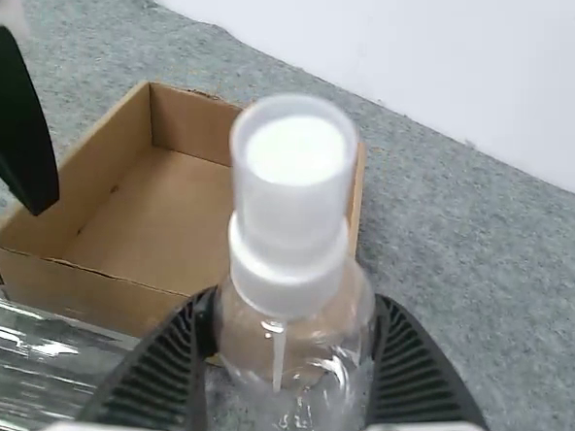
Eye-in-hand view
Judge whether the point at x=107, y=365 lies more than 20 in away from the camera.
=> Nope
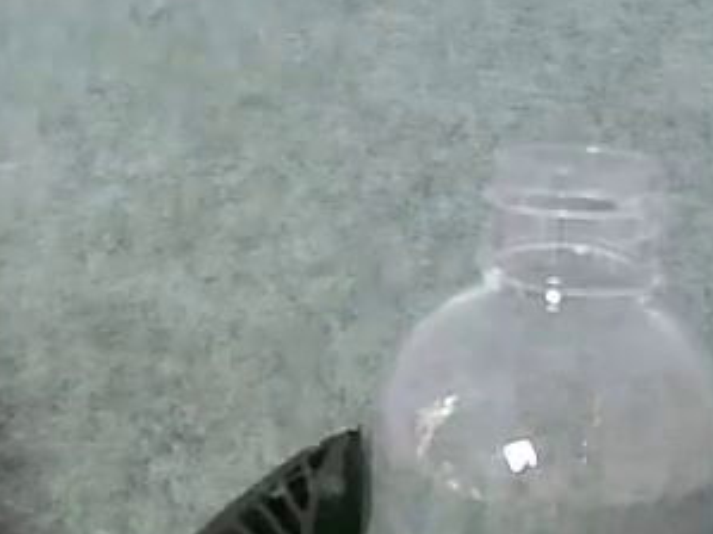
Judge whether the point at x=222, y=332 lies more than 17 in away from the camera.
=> Nope
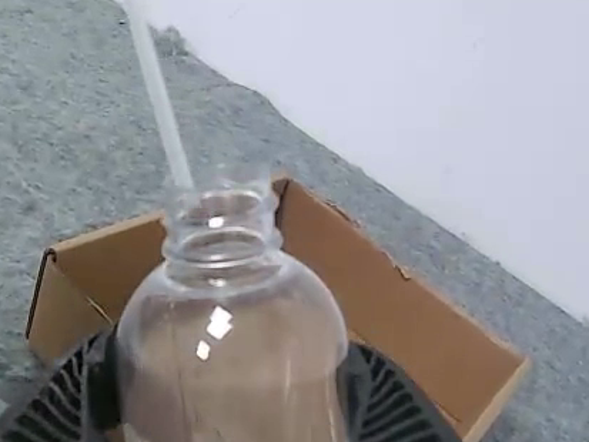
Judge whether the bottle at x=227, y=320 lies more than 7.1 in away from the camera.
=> Nope
